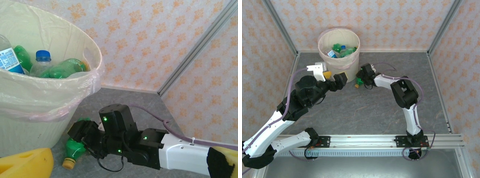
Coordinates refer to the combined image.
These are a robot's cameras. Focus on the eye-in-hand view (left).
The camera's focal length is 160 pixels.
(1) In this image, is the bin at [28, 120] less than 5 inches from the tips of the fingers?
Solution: no
